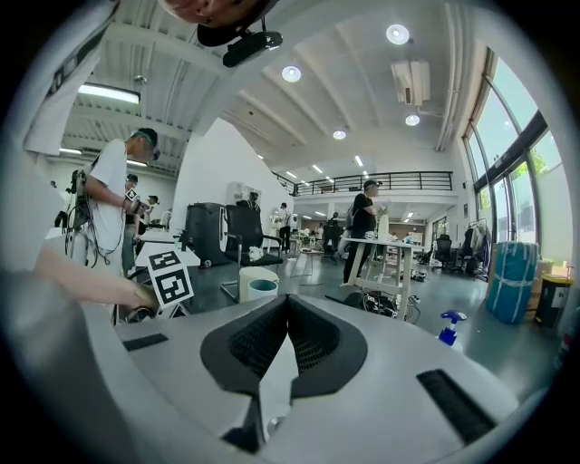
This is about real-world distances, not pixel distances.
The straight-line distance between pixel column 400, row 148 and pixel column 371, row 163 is 1.41 meters.
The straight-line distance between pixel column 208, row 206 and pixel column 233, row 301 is 1.49 meters.
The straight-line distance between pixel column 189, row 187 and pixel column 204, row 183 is 0.43 meters.
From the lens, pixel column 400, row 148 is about 4.04 meters away.
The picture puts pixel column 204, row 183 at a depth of 2.58 meters.
